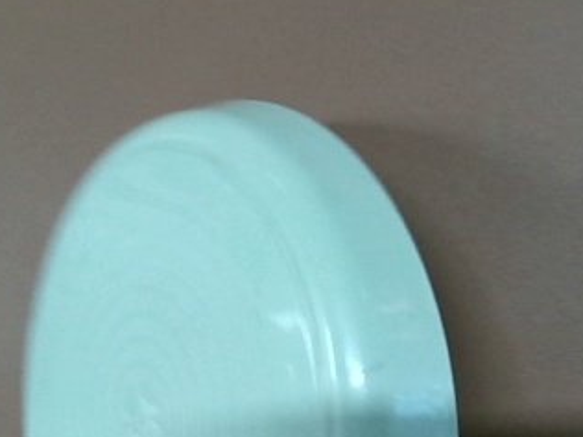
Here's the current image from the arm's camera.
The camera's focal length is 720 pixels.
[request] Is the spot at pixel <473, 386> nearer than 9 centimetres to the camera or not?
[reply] No.
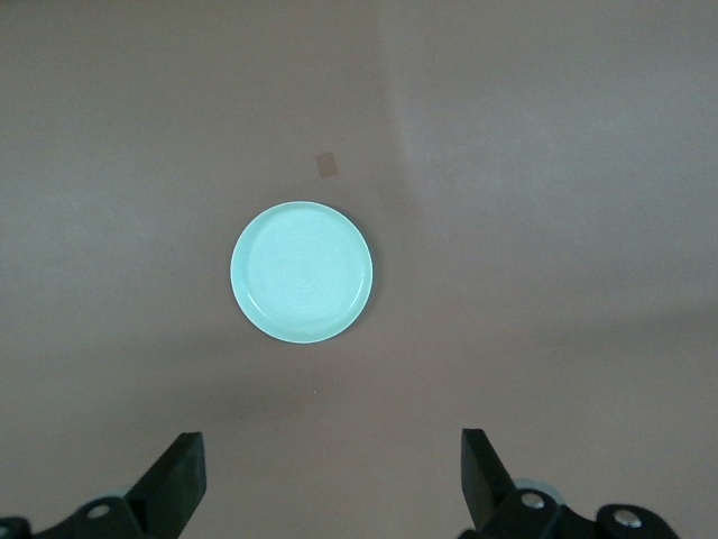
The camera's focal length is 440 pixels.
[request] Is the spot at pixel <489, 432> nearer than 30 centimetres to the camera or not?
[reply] No.
